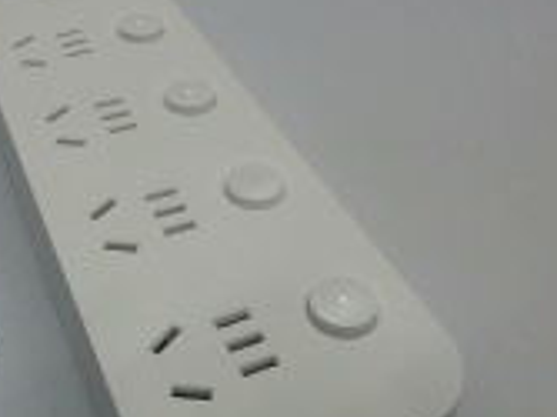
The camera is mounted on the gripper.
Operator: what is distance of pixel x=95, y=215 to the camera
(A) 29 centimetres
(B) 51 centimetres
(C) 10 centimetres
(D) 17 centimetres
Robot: D
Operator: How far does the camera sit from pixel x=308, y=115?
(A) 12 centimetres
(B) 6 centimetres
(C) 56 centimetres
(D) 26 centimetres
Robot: D
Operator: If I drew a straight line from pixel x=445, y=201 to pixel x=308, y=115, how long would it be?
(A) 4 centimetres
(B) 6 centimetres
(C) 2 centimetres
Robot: B
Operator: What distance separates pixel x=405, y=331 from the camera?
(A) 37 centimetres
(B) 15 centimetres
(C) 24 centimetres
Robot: B
